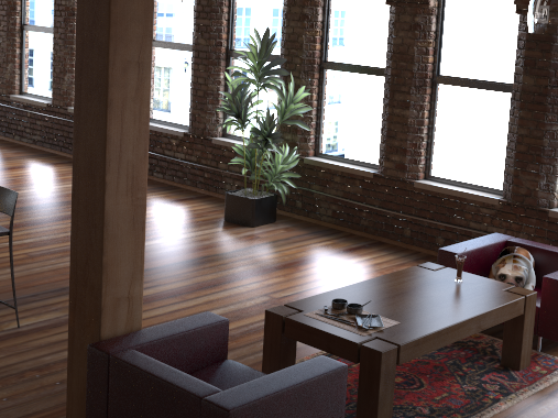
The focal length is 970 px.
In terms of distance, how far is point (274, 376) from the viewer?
16.1ft

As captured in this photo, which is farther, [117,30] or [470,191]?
[470,191]

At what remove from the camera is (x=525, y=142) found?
28.6ft

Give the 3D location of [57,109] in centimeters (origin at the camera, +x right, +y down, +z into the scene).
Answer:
(-310, -140, 1367)

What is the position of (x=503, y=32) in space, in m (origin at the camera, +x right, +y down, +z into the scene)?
(2.09, -1.64, 8.94)

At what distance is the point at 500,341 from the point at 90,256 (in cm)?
337

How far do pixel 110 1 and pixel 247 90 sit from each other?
549cm

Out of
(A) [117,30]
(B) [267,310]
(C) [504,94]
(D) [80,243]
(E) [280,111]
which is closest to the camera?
(A) [117,30]

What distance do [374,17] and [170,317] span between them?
13.6 ft

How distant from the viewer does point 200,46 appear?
11.5m

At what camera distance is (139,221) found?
5352 mm

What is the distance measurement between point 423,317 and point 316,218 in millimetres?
4597

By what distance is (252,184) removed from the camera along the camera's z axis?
11187 mm

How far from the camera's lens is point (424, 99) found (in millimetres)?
9497

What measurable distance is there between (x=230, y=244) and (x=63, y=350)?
10.1 ft

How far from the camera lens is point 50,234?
9555 millimetres

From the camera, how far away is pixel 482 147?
9.23 m

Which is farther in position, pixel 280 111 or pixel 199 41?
pixel 199 41

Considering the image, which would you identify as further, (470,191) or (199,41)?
(199,41)

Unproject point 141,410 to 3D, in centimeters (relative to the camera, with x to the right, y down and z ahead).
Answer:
(-68, 99, 494)

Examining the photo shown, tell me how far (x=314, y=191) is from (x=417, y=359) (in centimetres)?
394

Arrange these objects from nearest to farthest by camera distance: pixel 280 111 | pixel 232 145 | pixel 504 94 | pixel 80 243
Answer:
1. pixel 80 243
2. pixel 504 94
3. pixel 280 111
4. pixel 232 145

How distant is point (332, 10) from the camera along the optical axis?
33.8 feet
